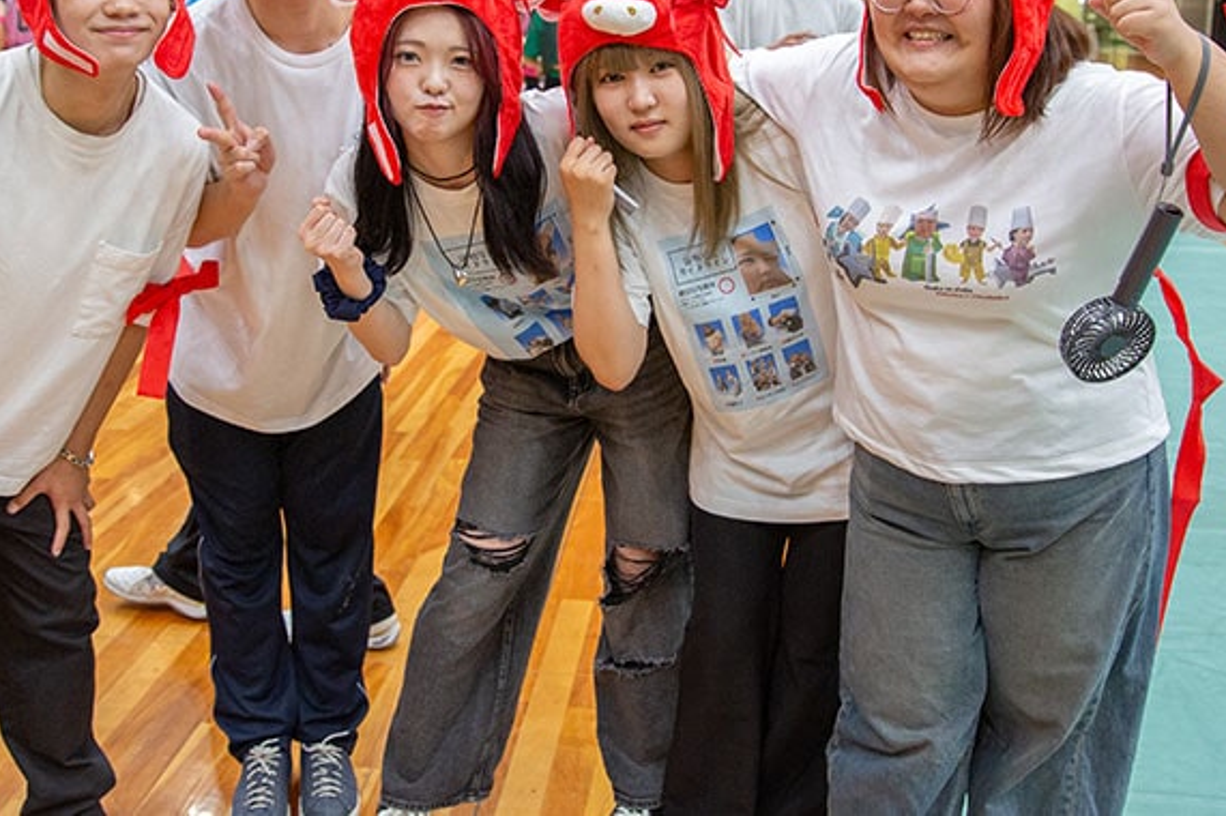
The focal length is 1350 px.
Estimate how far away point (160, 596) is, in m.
3.559
